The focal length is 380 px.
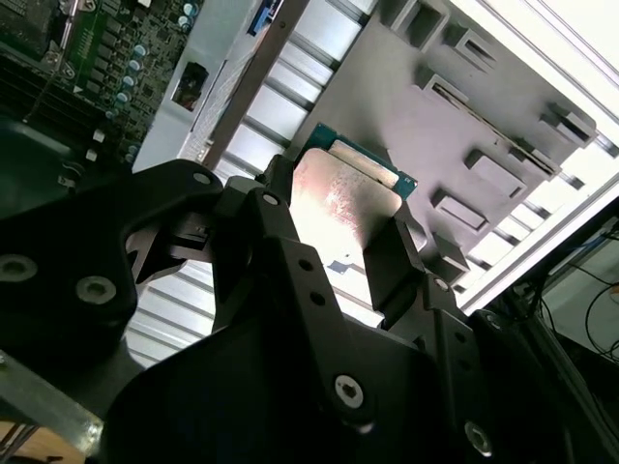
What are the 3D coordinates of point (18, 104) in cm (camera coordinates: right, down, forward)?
(-23.9, -10.3, 31.3)

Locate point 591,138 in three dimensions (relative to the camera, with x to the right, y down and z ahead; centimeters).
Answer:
(23.2, -7.4, 31.0)

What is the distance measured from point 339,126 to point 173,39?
148 mm

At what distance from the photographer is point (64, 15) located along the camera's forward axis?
27.8 centimetres

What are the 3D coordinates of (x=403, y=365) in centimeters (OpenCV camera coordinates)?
(2.1, 3.0, 8.4)

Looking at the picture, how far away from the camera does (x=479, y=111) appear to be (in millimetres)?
324

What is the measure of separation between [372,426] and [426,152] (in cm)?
31.5

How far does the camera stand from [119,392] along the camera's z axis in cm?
6.0

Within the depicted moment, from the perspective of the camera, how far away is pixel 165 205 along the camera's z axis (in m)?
0.094

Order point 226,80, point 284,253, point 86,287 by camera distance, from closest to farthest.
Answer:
point 86,287, point 284,253, point 226,80

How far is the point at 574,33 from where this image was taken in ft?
0.965

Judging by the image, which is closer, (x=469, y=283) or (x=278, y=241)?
(x=278, y=241)

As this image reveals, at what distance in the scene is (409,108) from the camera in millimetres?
324

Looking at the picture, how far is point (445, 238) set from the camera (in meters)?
0.394

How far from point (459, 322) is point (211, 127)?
0.226 m

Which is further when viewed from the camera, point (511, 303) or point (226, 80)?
point (511, 303)

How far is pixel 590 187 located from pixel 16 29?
0.509 meters

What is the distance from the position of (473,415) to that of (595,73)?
0.353m

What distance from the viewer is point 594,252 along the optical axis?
1238 millimetres

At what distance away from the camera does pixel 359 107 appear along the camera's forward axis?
1.066 feet

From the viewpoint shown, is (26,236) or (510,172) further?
(510,172)

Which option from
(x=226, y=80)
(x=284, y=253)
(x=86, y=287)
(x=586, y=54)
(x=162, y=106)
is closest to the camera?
(x=86, y=287)

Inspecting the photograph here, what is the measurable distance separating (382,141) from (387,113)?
25mm
